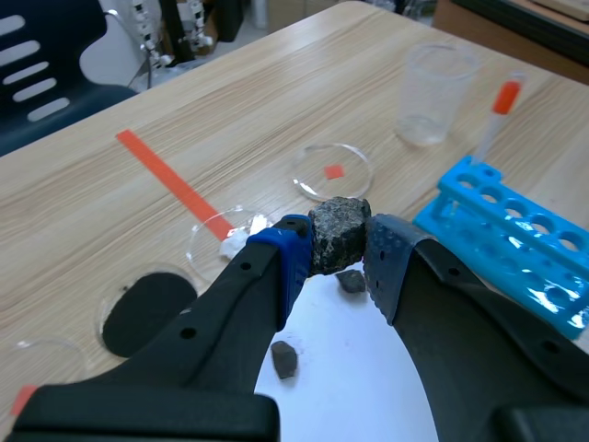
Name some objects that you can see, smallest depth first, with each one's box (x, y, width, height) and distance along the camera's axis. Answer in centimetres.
red tape strip: [10, 385, 28, 31]; 27.5 cm
white paper: [256, 275, 182, 167]; 28.1 cm
clear petri dish: [0, 338, 87, 89]; 29.0 cm
blue test tube rack: [413, 157, 176, 182]; 32.8 cm
clear petri dish: [186, 205, 88, 78]; 35.3 cm
clear plastic cup: [396, 43, 83, 102]; 37.2 cm
red tape strip: [116, 130, 117, 111]; 37.2 cm
clear petri dish: [293, 144, 81, 57]; 41.9 cm
red tape strip: [324, 164, 20, 16]; 42.0 cm
dark blue chair: [0, 0, 135, 157]; 87.7 cm

